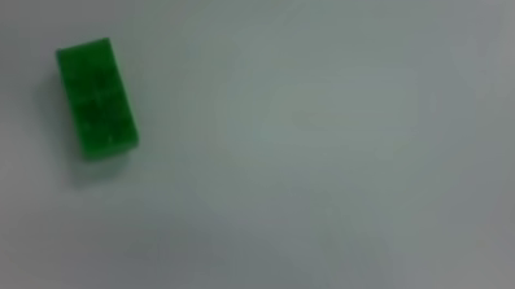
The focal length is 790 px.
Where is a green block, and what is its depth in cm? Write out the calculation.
Position in the image: (96, 97)
Edge pixels: (82, 44), (113, 157)
Span in the image = √((113 - 82)² + (157 - 44)²) = 117 px
True span ≈ 3.3 cm
Depth = focal length × true span / span in the image = 790 × 3.3 / 117 = 22.3 cm
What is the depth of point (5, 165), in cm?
22.6
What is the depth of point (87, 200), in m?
0.225
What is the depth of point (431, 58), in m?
0.249
